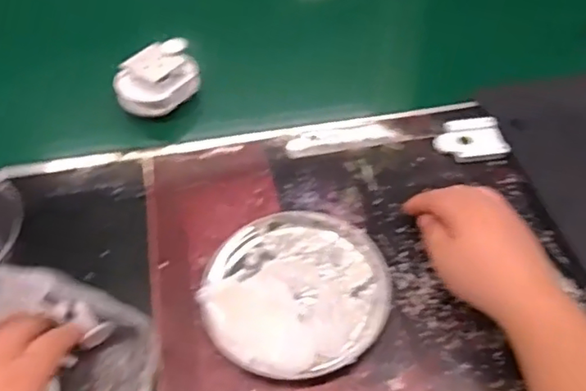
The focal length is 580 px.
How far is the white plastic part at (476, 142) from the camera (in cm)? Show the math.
Edges: (432, 145), (504, 138)
Actual span ≈ 6.2 cm
Apparent span = √((504 − 432)² + (145 − 138)²) = 72 px
Distance = focal length × actual span ÷ apparent span = 580 × 6.2 ÷ 72 = 49.9 cm
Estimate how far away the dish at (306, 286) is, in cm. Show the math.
Edges: (196, 296), (392, 296)
Actual span ≈ 13.9 cm
Apparent span = 392 − 196 = 196 px
Distance = focal length × actual span ÷ apparent span = 580 × 13.9 ÷ 196 = 41.1 cm
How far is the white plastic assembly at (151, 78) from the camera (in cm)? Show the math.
Edges: (116, 99), (197, 62)
Actual span ≈ 8.3 cm
Apparent span = √((197 − 116)² + (99 − 62)²) = 89 px
Distance = focal length × actual span ÷ apparent span = 580 × 8.3 ÷ 89 = 54.1 cm
